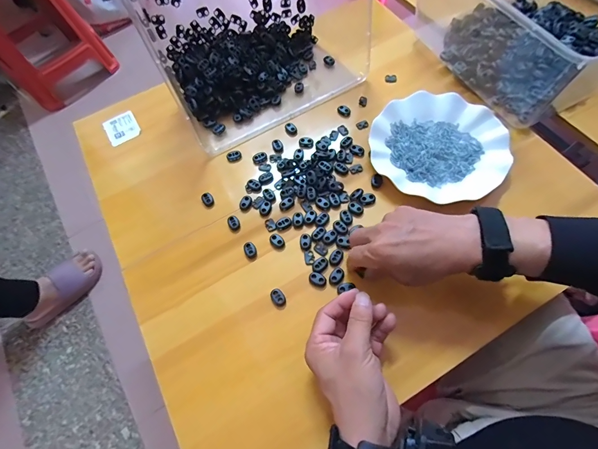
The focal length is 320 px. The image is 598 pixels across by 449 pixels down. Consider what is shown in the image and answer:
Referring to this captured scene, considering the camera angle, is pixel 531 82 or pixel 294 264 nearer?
pixel 294 264

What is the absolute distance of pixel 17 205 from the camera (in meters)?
1.089

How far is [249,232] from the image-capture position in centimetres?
42.9

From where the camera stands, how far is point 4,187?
1129mm

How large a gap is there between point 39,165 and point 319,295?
1274mm

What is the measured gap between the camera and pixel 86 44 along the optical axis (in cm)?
125.4

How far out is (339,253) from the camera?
404 mm

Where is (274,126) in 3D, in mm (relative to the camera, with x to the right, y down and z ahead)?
(-38, -154, 505)

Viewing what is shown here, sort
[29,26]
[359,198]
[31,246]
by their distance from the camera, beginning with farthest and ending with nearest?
[29,26] > [31,246] > [359,198]

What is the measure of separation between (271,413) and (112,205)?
337 millimetres

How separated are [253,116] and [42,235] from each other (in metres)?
0.929

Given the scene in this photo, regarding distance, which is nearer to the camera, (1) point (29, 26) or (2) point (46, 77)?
(2) point (46, 77)

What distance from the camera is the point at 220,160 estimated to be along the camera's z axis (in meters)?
0.485

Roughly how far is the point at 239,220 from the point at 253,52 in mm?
278

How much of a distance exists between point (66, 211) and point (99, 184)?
76.3 cm

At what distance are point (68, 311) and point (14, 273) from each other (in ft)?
0.771

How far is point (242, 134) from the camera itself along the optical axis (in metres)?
0.504

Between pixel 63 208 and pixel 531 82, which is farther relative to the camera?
pixel 63 208

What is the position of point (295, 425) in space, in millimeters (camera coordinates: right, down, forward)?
(-3, 208, 334)

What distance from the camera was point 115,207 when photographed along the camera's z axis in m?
0.442

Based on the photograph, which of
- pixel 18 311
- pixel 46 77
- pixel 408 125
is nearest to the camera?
pixel 408 125

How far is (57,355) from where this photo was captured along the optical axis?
2.829ft

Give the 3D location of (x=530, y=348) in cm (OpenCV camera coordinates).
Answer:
(27.8, 14.8, 38.7)
